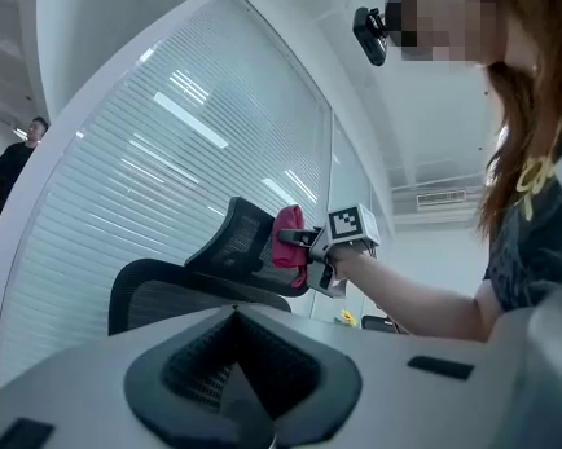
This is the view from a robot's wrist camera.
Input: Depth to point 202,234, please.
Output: around 50cm
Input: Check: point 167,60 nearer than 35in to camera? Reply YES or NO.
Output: YES
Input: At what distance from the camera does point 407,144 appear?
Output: around 276cm
